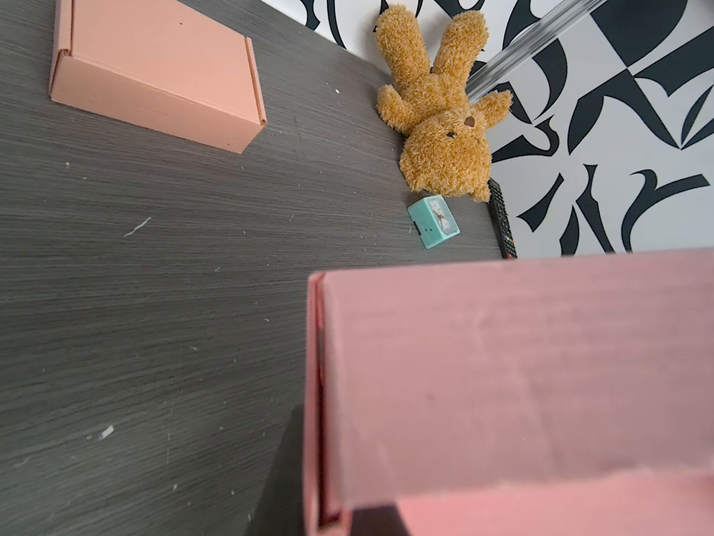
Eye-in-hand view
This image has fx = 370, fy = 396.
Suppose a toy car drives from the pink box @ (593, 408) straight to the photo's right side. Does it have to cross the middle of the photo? no
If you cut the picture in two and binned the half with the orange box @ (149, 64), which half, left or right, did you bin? left
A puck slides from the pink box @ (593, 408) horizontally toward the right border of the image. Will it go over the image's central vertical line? no
